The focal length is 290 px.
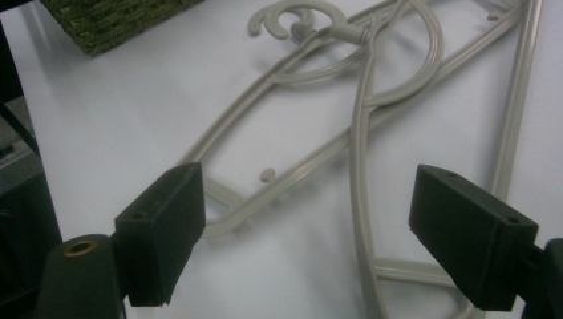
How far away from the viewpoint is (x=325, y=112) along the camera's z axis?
21.9cm

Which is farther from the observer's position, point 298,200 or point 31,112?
point 31,112

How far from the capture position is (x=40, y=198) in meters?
0.30

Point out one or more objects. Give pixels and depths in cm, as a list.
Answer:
- grey bars (359, 153): 18.0 cm

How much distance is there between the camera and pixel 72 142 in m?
0.24

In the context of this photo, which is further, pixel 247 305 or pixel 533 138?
pixel 533 138

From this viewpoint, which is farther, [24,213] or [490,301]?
[24,213]

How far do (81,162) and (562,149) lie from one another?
335 millimetres

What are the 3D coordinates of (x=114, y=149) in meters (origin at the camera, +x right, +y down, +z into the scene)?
(-0.133, -0.008, 0.229)

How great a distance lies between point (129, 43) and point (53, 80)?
83mm

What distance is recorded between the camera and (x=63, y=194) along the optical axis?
0.21 m

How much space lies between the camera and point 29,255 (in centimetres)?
25.8

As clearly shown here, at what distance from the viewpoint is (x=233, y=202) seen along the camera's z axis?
0.17 meters

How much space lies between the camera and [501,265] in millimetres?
67

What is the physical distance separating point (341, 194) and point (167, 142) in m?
0.14

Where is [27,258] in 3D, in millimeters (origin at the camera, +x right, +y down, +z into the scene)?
(-227, 89, 257)

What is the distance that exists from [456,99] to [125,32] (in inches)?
12.48

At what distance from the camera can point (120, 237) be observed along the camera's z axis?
6.3 centimetres
